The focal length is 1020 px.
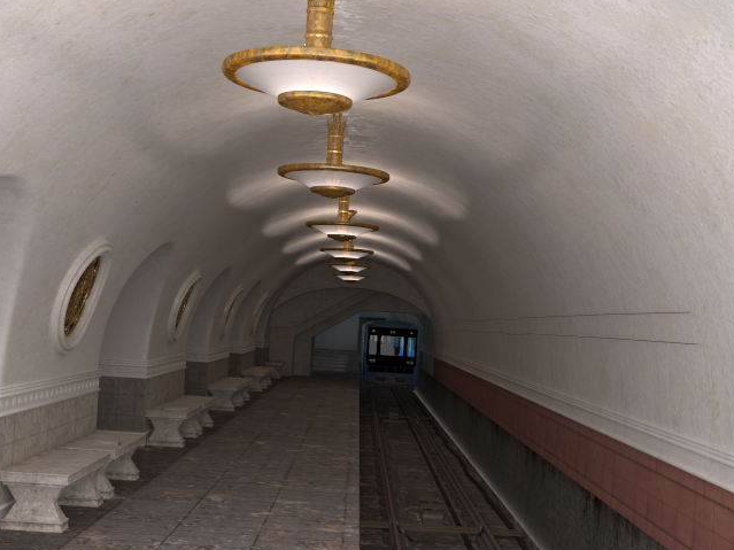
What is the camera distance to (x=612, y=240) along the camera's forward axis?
8.62 m

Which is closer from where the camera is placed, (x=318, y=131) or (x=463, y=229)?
(x=318, y=131)

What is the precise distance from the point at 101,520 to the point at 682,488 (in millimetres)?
5097

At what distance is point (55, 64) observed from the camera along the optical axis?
20.5 feet

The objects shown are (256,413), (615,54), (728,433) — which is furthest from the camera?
(256,413)

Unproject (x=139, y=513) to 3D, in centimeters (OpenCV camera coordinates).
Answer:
(-218, 229, 963)

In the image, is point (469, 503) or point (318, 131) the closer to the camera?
point (318, 131)

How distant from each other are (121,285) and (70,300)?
1.89 metres

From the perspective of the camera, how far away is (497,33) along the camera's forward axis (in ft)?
21.4

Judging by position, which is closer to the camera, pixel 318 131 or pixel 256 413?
pixel 318 131

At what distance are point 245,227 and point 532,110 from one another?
381 inches

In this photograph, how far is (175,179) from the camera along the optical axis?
10.8 metres

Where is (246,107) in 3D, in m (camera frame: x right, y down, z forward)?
(-1.10, -1.53, 9.37)

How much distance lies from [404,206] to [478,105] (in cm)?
809

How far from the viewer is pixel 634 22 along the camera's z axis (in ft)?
17.2

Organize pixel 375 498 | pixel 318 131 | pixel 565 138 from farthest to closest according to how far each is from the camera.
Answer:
pixel 375 498 > pixel 318 131 > pixel 565 138

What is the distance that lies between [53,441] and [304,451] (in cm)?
538

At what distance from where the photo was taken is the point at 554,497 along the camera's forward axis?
43.3 ft

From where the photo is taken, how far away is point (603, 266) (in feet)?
30.6

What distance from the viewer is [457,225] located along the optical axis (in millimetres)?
15298

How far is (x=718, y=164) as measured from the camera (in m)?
5.77

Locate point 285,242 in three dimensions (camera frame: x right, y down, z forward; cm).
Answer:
(-177, -69, 2214)

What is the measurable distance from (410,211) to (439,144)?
632cm
